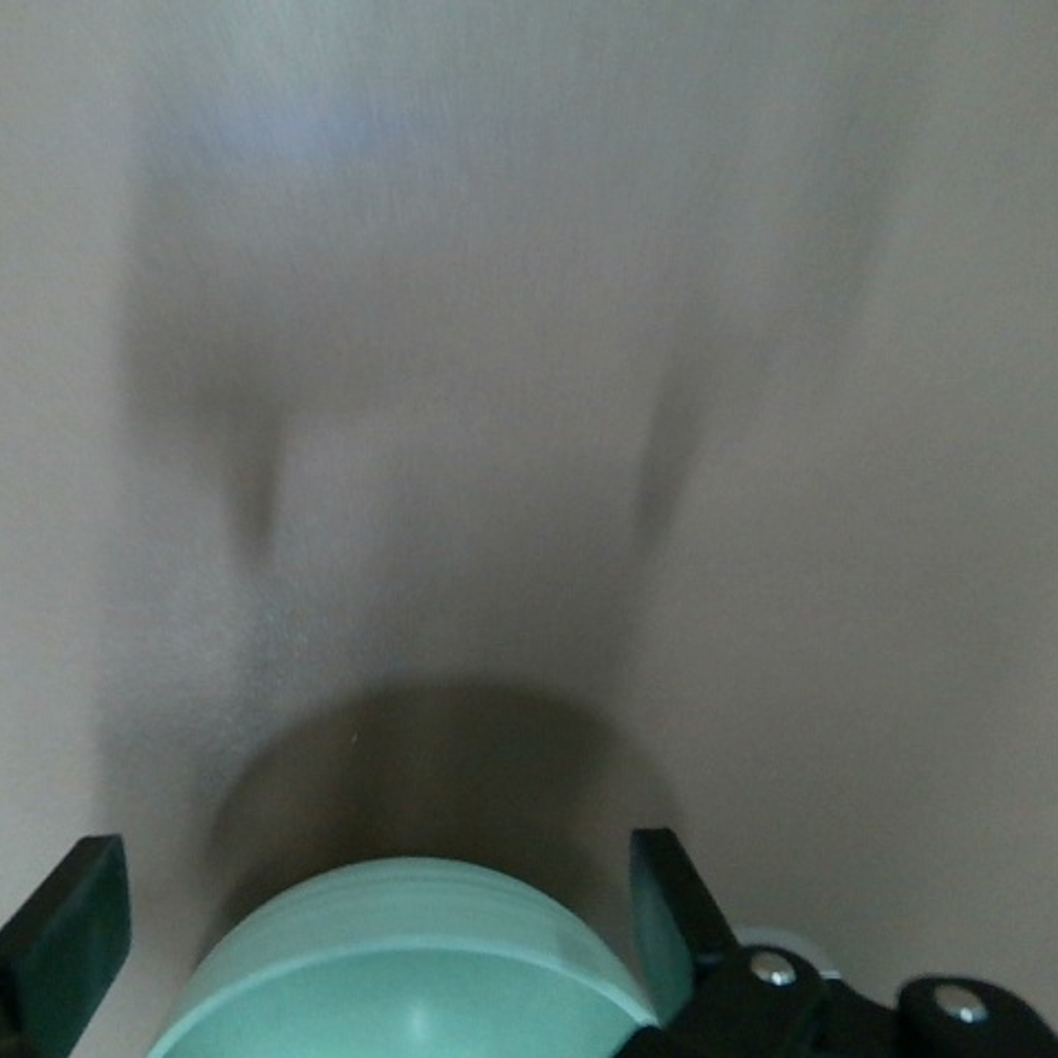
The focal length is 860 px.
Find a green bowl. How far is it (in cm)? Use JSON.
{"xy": [373, 979], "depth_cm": 22.6}
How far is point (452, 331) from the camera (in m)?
0.189
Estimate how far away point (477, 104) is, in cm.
17.3
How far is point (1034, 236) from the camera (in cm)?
18.7
